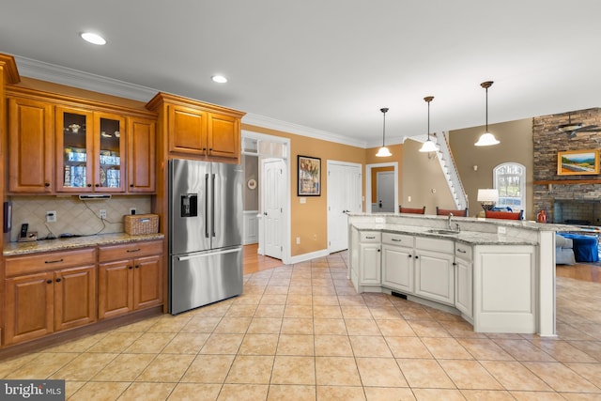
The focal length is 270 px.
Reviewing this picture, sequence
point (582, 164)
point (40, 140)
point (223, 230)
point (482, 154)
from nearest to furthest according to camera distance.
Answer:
point (40, 140) < point (223, 230) < point (582, 164) < point (482, 154)

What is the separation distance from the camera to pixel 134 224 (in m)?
2.98

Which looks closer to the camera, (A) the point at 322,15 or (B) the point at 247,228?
(A) the point at 322,15

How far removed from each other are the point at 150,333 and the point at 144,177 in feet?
5.49

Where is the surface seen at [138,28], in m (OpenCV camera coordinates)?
(-1.29, -1.36, 2.16)

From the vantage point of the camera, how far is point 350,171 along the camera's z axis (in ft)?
21.2

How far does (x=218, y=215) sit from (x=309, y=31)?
7.23 ft

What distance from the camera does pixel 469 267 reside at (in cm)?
275

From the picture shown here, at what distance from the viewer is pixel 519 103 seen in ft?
12.9

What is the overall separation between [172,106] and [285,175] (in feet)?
8.29

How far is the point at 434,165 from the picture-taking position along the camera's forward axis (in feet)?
23.0

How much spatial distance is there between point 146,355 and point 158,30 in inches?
105

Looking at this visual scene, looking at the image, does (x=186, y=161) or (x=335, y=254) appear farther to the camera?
(x=335, y=254)

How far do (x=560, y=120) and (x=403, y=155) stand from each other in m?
5.63

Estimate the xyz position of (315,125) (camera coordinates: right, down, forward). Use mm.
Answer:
(279, -1440, 5223)

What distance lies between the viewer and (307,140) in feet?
18.1

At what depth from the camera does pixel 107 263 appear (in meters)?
2.70

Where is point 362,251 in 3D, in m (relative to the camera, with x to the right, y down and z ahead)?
(0.85, 0.69, 3.69)

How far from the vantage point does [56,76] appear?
111 inches

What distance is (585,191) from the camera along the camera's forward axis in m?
7.37

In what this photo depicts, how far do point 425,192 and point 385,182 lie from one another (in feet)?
10.9

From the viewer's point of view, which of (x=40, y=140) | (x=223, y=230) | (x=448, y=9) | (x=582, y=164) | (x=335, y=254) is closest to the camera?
(x=448, y=9)

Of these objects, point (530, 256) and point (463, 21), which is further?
point (530, 256)
